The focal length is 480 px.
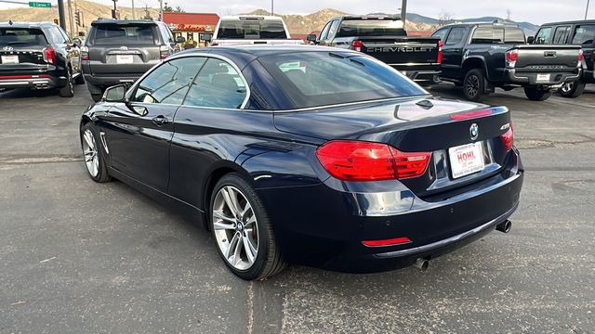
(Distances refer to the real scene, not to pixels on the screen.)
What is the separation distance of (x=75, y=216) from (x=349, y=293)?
8.82 ft

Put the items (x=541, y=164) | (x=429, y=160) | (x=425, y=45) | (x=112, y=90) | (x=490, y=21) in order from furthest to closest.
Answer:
1. (x=490, y=21)
2. (x=425, y=45)
3. (x=541, y=164)
4. (x=112, y=90)
5. (x=429, y=160)

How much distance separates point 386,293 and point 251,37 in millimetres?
10185

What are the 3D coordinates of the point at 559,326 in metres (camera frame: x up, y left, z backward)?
(-0.87, -1.43, -2.62)

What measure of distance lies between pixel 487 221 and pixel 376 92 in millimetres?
1163

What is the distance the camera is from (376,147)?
2455mm

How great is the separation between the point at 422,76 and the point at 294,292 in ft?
28.8

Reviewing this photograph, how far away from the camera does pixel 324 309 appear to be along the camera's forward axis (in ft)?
9.22

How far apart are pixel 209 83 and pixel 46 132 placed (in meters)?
5.80

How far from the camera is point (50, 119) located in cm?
930

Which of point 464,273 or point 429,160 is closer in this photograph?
point 429,160

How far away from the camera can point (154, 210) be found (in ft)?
14.5

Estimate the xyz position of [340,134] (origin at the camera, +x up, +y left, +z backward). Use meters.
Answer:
(0.17, -0.23, -2.52)

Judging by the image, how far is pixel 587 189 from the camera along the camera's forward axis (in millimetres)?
5082

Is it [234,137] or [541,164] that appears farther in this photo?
[541,164]

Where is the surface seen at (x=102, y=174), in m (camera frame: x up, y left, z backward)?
(-0.08, 2.09, -5.12)

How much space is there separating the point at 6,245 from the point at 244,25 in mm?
9684

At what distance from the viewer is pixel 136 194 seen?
490 centimetres

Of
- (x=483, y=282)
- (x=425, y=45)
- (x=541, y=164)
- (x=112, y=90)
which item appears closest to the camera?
(x=483, y=282)

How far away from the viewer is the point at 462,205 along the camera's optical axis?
268 centimetres

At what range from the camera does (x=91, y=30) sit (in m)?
10.1

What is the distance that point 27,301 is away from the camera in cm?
289

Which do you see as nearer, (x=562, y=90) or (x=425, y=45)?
(x=425, y=45)
